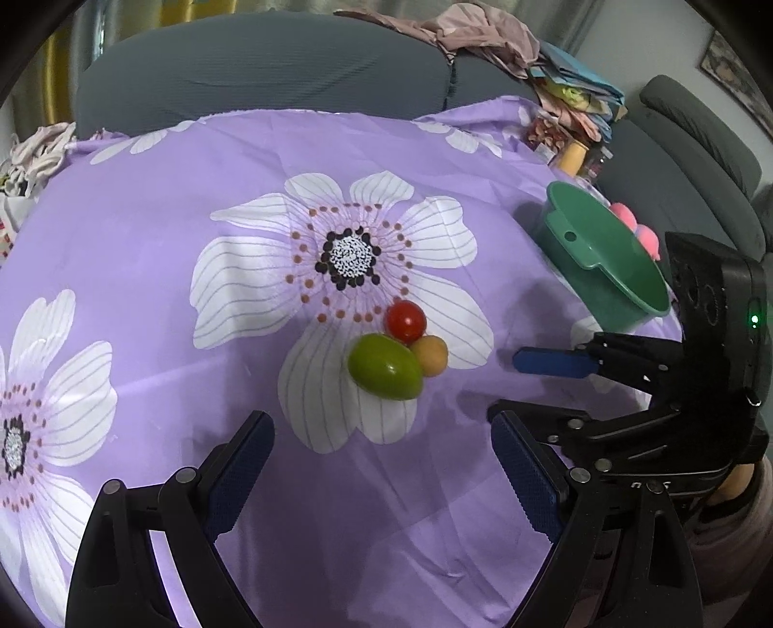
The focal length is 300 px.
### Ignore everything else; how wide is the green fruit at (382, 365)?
about 4.4 centimeters

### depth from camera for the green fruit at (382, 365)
about 15.5 centimeters

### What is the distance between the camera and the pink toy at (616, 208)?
about 48.6 centimeters

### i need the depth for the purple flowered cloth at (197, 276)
about 15.7 centimeters

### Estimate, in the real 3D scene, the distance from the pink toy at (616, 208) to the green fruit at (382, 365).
about 69.4 centimeters

